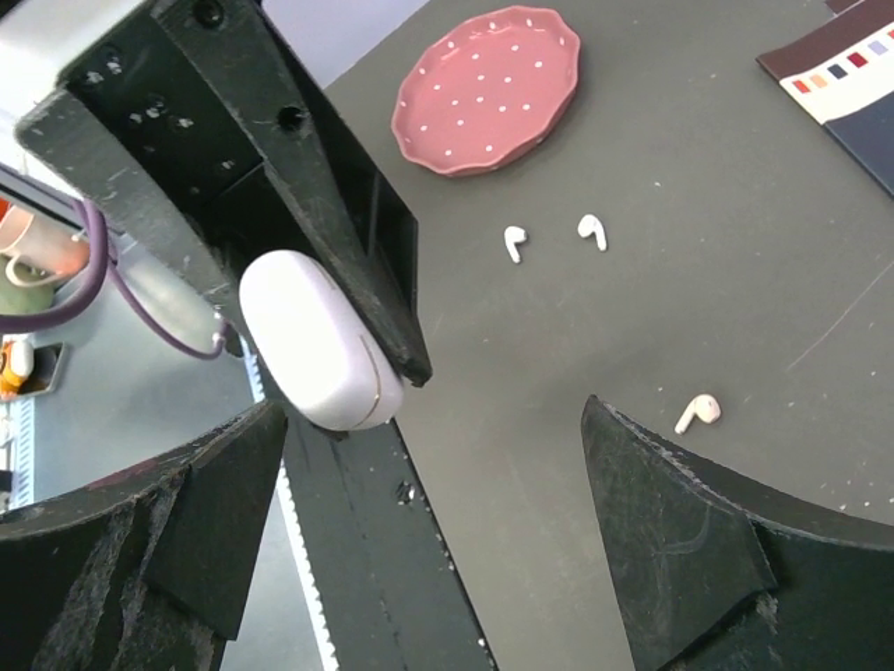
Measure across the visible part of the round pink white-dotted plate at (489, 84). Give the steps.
True span ≈ 19.6 cm
Edges: (403, 156), (572, 29)
Apparent span = sqrt((572 - 403)^2 + (156 - 29)^2) = 211 px
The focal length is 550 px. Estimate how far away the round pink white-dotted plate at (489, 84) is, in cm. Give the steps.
Depth = focal length * true span / apparent span = 550 * 19.6 / 211 = 51.1 cm
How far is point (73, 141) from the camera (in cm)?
14.8
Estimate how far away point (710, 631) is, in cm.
8.0
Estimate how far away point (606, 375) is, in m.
0.400
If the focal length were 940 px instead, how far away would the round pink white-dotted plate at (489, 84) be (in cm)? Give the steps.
Depth = focal length * true span / apparent span = 940 * 19.6 / 211 = 87.3 cm
